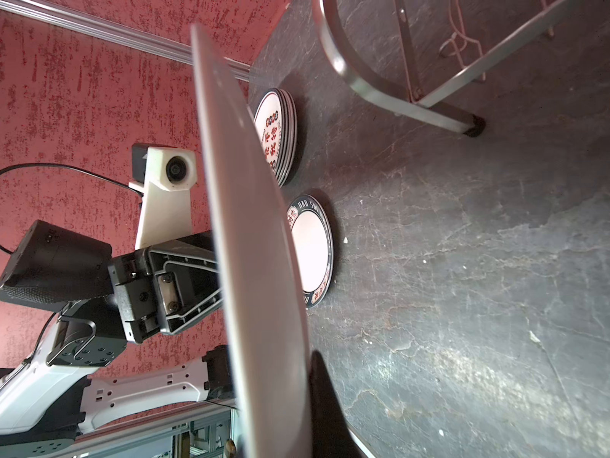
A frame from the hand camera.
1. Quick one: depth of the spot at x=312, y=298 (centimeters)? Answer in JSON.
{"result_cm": 42.9}
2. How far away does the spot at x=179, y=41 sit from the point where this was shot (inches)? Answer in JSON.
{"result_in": 28.3}
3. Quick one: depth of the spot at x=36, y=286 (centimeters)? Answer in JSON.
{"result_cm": 20.0}
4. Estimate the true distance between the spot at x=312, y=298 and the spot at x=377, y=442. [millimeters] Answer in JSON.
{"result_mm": 189}
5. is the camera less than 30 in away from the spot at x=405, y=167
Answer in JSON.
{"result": true}
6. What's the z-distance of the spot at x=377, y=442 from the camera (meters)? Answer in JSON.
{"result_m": 0.320}
